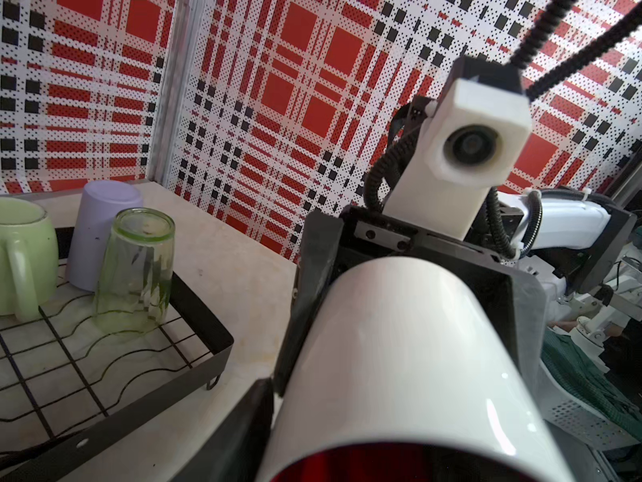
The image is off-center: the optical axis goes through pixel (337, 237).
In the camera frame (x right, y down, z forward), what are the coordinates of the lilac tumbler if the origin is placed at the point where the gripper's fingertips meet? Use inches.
(-12.0, -4.0, 10.0)
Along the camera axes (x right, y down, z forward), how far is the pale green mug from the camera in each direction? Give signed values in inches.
(-14.0, -0.8, 11.7)
